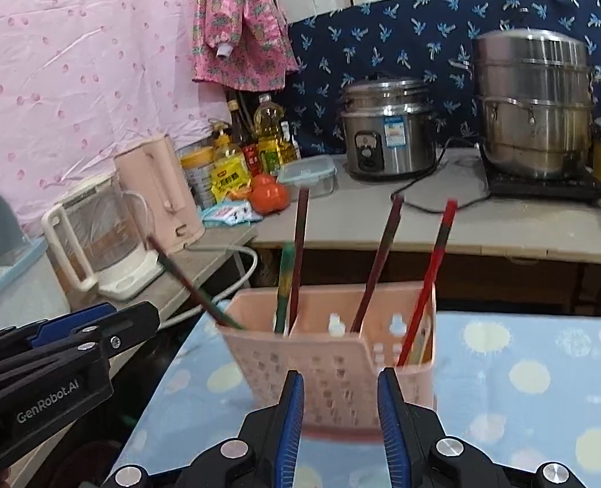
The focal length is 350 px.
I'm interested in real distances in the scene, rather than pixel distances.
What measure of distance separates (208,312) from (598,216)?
72.2 centimetres

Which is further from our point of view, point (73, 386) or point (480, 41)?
point (480, 41)

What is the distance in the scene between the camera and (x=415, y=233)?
60.7 centimetres

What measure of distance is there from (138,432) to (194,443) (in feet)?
0.327

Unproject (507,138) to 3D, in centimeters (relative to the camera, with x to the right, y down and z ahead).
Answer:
(41.7, -23.4, 62.3)

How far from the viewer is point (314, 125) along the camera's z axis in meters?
1.230

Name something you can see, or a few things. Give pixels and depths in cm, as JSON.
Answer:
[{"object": "pink slotted utensil basket", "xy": [333, 368], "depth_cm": 26.7}]

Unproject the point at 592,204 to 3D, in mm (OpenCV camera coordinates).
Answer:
(623, -115, 574)

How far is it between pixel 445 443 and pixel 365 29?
3.742 ft

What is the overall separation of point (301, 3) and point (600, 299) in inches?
50.63

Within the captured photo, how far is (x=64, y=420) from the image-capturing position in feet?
0.270

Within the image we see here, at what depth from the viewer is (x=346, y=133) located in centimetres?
88.1

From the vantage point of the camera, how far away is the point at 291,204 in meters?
0.877

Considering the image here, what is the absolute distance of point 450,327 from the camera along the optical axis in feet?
1.369

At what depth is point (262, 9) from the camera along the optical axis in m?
0.928

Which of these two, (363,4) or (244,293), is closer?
(244,293)

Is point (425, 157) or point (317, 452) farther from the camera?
point (425, 157)

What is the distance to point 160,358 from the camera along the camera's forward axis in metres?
0.648
